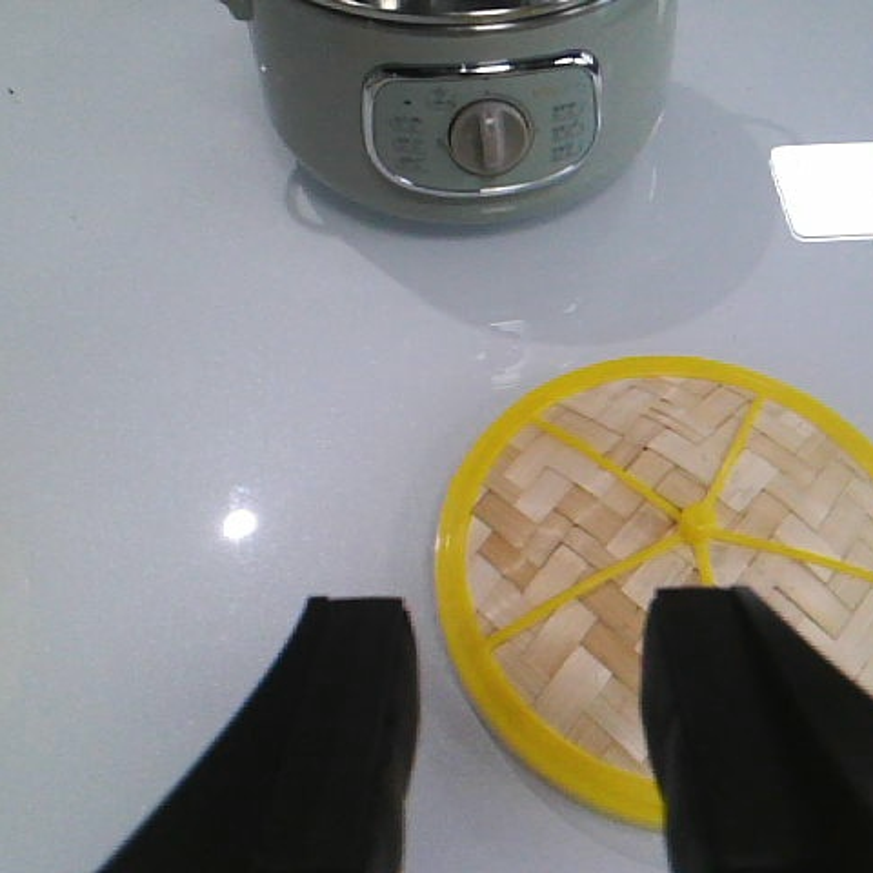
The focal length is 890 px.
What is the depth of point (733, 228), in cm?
53.9
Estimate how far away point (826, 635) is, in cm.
36.2
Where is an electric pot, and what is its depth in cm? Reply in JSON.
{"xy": [437, 110], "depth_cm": 43.9}
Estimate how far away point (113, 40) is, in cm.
64.1
